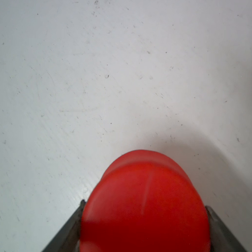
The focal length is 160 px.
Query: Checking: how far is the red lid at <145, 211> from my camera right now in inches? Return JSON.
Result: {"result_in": 3.0}
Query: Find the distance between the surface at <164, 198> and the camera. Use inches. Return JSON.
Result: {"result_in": 3.0}
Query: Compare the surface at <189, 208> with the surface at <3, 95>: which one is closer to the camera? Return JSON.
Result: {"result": "surface at <189, 208>"}
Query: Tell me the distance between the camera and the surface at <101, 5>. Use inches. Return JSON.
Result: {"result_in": 7.4}
